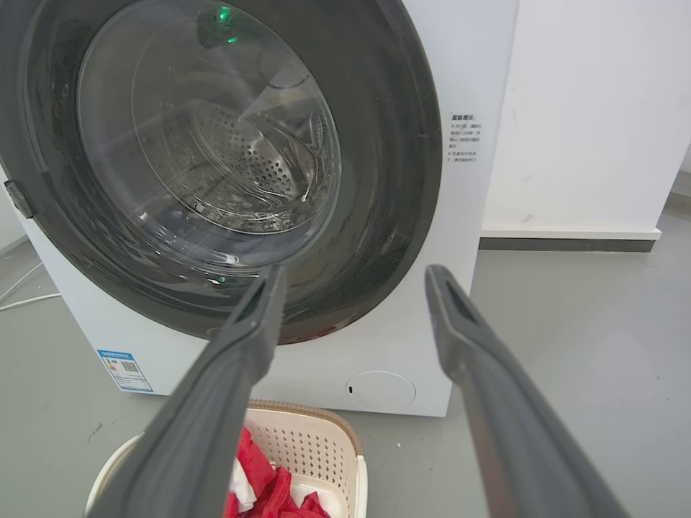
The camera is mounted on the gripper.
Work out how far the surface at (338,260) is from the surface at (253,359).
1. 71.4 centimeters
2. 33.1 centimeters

2

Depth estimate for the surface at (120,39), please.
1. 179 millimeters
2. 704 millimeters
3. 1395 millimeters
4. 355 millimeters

4

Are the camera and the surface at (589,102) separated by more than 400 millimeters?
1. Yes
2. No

1

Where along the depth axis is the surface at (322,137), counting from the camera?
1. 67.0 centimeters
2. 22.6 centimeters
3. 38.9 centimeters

3

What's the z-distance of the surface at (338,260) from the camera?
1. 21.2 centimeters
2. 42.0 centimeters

2

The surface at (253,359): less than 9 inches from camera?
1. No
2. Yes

2

